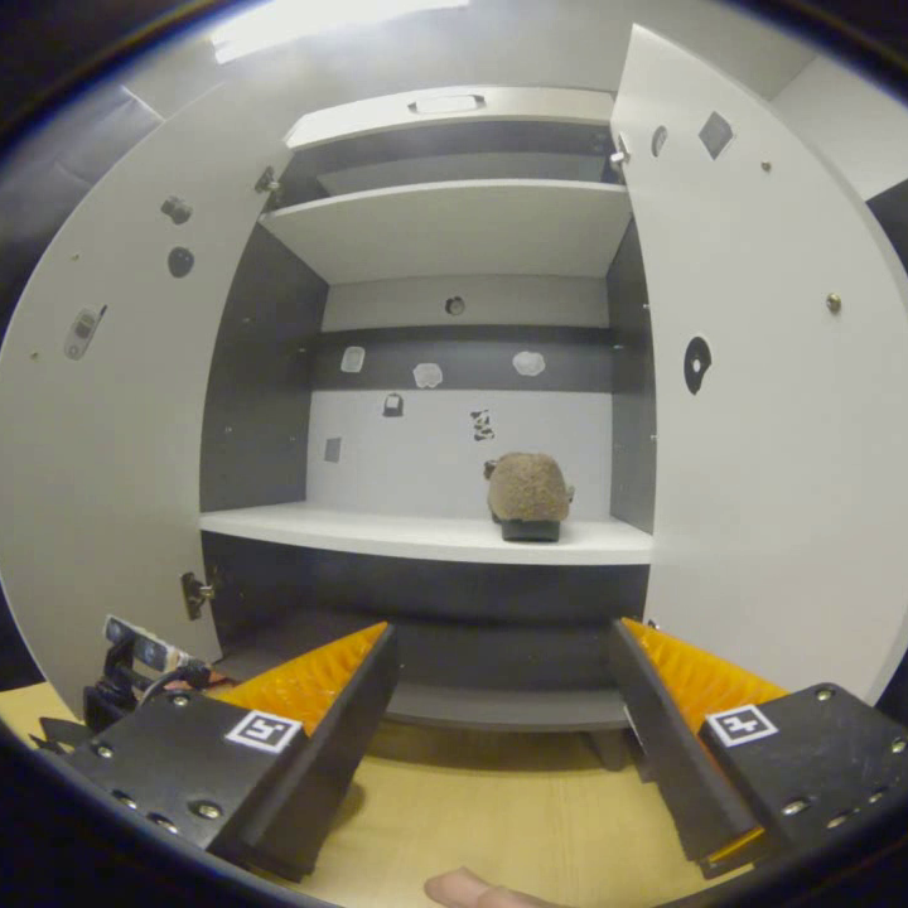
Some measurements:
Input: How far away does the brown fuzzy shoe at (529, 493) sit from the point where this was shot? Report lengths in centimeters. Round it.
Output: Approximately 36 centimeters.
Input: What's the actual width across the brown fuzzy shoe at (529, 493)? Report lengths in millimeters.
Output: Best guess: 78 millimeters.
